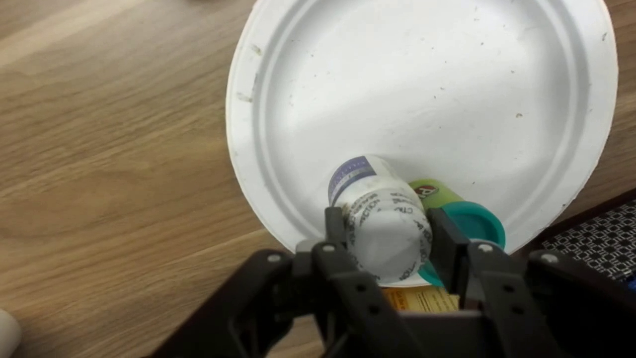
<question>Which one is less deep in the scene, the point at (580, 283) or the point at (366, 20)?</question>
<answer>point at (580, 283)</answer>
<question>If I'm looking through this camera, how far away is the point at (181, 93) (centimetres)?</question>
<answer>21.8</answer>
<question>Which one is less deep in the scene, the point at (253, 57) or the point at (520, 126)?</question>
<answer>point at (253, 57)</answer>
<question>how far apart the point at (580, 283) and the point at (60, 116)
I need it in centimetres.</question>
<answer>27.0</answer>
